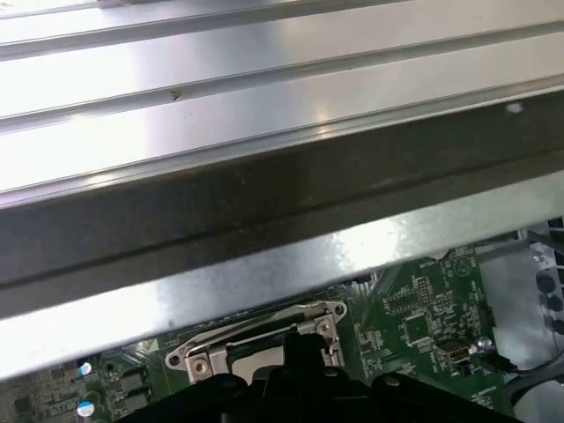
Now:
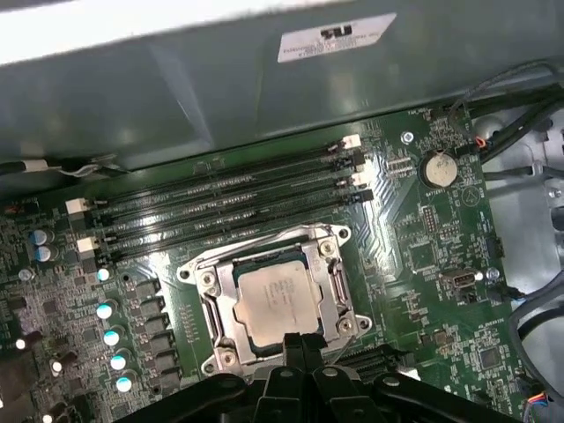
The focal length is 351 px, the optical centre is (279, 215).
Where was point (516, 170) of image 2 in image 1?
[503, 236]
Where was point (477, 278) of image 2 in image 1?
[471, 351]
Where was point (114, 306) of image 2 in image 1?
[96, 399]
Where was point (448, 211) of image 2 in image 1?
[442, 281]
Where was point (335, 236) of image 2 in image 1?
[331, 314]
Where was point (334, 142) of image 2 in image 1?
hidden
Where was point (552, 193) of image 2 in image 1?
[537, 257]
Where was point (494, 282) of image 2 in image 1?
[486, 350]
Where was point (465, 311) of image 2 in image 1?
[459, 381]
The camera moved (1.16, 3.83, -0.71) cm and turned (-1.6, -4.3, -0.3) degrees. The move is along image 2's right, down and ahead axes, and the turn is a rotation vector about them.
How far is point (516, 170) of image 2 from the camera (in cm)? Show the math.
In image 1: (503, 236)
Lens distortion: small
Corrected for the turn = (503, 236) rotated by (1.6, 4.3, 0.3) degrees = (542, 228)
Shift in y = 228 - 170 = 58 px
Pixels from centre = 228 - 215 = 13 px
Depth = (focal length × move down - pixels from centre × move ahead) / shift = (351 × 3.83 - 13 × (-0.71)) / 58 = (1344.33 - (-9.23)) / 58 = 1353.56 / 58 = 23.3 cm
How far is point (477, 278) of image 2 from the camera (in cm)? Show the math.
In image 1: (471, 351)
Lens distortion: small
Corrected for the turn = (471, 351) rotated by (1.6, 4.3, 0.3) degrees = (504, 347)
Shift in y = 347 - 278 = 69 px
Pixels from centre = 347 - 215 = 132 px
Depth = (focal length × move down - pixels from centre × move ahead) / shift = (351 × 3.83 - 132 × (-0.71)) / 69 = (1344.33 - (-93.72)) / 69 = 1438.05 / 69 = 20.8 cm
